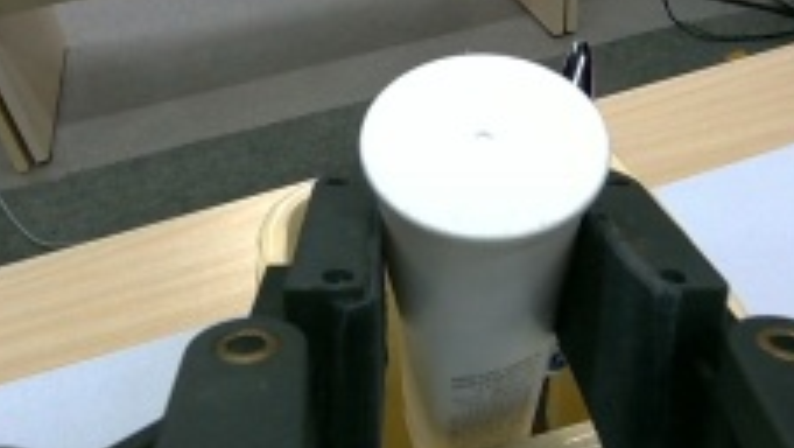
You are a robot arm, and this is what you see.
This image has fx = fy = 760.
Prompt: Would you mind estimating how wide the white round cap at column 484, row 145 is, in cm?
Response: 2.9 centimetres

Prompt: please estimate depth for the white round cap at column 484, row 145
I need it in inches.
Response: 3.5 inches

